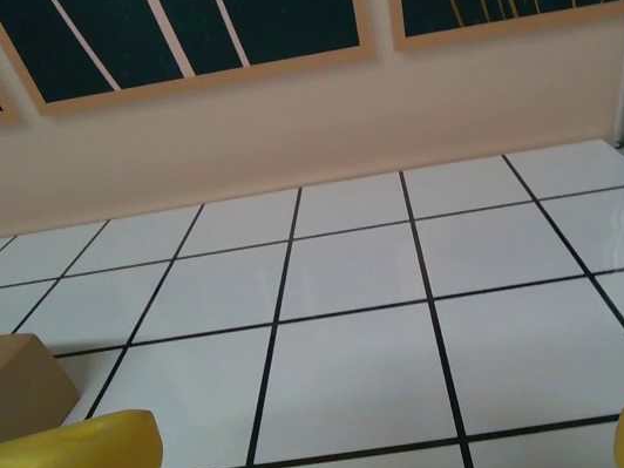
the box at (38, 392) depth from viewpoint - 24.4cm.
the box L-R distance from jaws - Left by 18.2cm.
